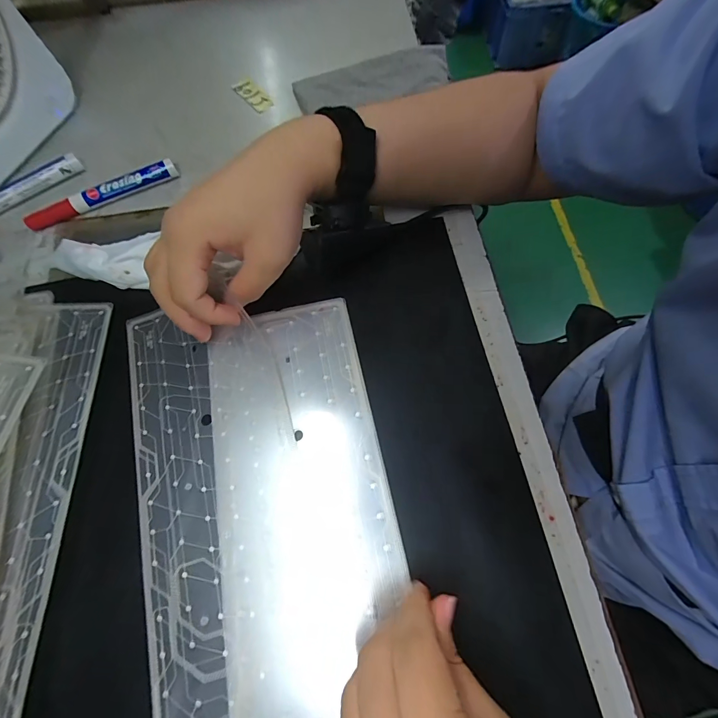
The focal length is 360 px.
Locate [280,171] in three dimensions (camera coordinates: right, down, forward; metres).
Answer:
(-0.050, -0.118, 0.225)

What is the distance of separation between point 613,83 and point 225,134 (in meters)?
0.348

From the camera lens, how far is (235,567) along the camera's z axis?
22.5cm

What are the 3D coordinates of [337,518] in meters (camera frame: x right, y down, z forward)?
(-0.014, 0.104, 0.233)

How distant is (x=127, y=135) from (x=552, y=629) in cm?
55.4

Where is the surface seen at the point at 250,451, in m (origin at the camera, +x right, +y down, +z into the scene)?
(-0.076, 0.064, 0.249)

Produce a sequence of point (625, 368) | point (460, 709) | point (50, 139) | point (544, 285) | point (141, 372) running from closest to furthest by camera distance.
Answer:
point (460, 709) < point (141, 372) < point (625, 368) < point (50, 139) < point (544, 285)

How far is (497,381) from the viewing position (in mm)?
266

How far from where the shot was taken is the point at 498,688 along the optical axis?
199mm

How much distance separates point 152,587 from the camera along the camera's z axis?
0.732ft

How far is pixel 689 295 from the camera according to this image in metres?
0.234

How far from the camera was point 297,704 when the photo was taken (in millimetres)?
199

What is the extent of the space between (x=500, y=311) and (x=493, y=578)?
0.618ft

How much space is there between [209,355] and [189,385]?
0.087ft

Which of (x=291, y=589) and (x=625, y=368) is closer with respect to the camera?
(x=291, y=589)

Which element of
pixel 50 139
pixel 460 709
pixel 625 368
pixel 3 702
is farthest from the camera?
pixel 50 139

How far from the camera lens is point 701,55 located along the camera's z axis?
185 millimetres

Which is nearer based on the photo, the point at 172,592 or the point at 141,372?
the point at 172,592

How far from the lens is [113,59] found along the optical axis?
0.415m

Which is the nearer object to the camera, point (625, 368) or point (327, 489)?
point (327, 489)

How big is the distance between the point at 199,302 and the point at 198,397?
0.251ft

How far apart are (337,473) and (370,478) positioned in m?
0.022

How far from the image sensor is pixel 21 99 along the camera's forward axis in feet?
1.152
